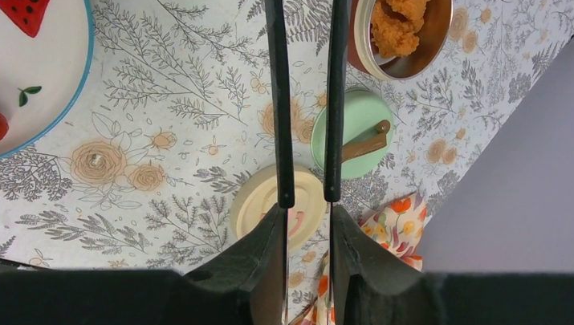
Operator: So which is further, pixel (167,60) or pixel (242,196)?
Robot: pixel (242,196)
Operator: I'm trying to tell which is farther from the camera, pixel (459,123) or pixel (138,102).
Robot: pixel (459,123)
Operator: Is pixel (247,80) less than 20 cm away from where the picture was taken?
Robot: nope
